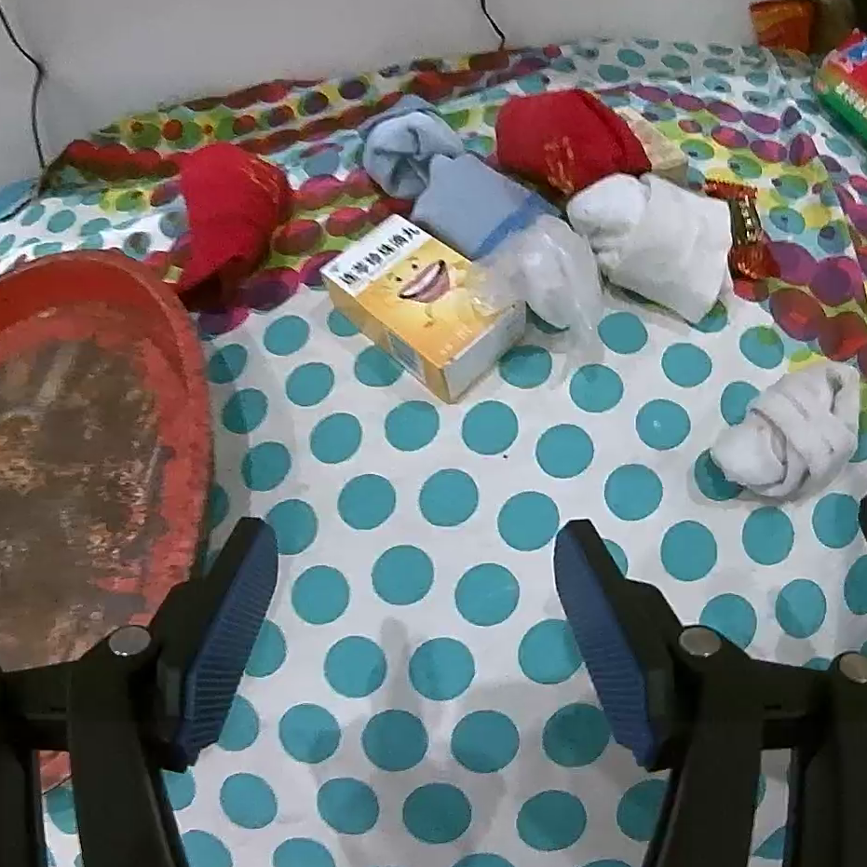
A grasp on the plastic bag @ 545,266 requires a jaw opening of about 5.0 centimetres.
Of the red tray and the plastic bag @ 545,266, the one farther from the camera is the red tray.
